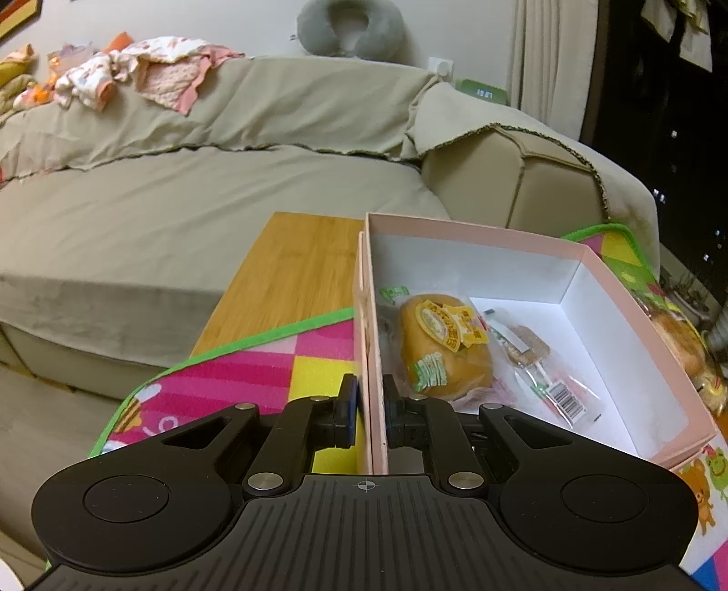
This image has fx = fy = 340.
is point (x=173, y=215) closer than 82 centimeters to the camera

yes

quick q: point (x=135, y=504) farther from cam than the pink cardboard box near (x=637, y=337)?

no

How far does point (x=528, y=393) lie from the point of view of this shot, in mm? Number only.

197

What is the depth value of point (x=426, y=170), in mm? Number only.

749

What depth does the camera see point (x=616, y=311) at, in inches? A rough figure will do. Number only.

8

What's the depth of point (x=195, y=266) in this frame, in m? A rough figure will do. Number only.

0.42

